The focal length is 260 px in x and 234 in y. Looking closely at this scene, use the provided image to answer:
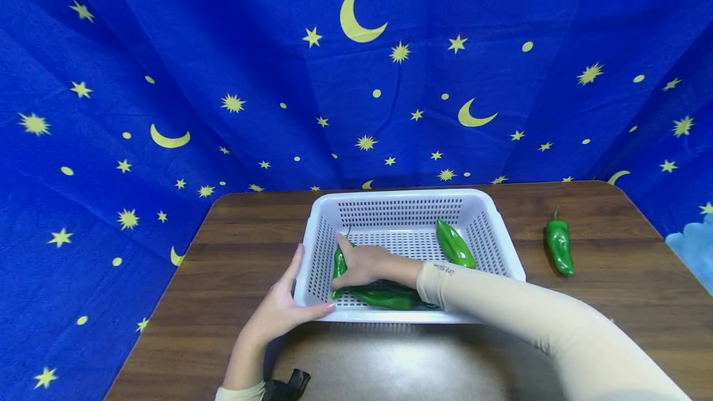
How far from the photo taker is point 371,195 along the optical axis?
54.7 cm

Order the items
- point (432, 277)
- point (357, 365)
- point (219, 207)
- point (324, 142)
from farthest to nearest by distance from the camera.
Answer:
point (219, 207)
point (324, 142)
point (357, 365)
point (432, 277)

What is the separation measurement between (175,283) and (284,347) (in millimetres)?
293

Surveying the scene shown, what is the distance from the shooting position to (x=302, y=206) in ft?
2.274

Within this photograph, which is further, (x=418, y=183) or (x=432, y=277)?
(x=418, y=183)

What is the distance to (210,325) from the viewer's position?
48.8 centimetres

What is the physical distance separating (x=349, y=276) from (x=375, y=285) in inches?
3.63

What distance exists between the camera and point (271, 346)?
456mm

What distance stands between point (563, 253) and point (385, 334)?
1.198 ft

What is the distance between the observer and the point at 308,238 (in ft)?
1.580

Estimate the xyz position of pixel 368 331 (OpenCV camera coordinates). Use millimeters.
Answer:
(17, 255, 461)

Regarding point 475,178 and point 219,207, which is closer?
point 475,178

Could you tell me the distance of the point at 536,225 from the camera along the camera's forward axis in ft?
1.856

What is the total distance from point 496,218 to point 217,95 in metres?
0.550

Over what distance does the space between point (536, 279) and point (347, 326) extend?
0.363m

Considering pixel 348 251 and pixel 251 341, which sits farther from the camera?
pixel 348 251

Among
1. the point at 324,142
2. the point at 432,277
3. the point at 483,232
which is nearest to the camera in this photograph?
the point at 432,277

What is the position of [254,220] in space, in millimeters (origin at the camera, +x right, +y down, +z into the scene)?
(-263, 56, 666)

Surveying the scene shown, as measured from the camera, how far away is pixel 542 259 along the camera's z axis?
0.519m

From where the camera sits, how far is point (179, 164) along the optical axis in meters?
0.602

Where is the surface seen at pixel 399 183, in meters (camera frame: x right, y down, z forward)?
(0.105, -0.047, 0.672)

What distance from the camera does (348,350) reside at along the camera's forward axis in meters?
0.440

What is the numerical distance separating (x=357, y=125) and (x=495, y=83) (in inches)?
10.02
